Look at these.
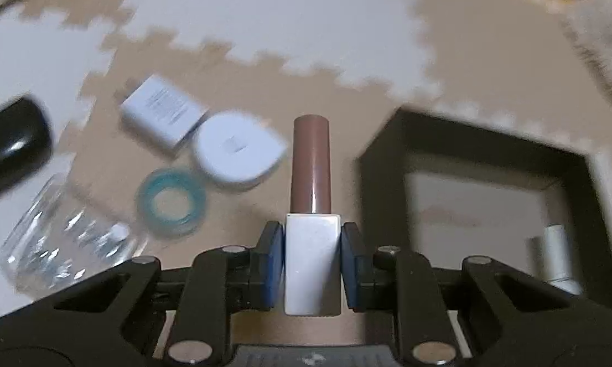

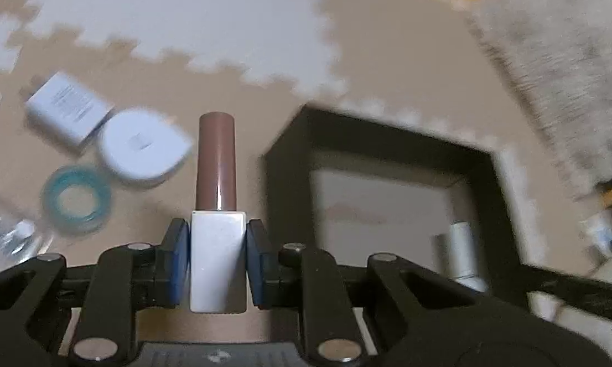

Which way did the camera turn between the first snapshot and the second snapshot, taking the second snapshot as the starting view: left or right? left
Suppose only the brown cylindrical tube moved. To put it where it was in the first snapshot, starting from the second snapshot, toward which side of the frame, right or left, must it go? right
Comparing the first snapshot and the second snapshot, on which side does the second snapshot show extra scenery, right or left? right
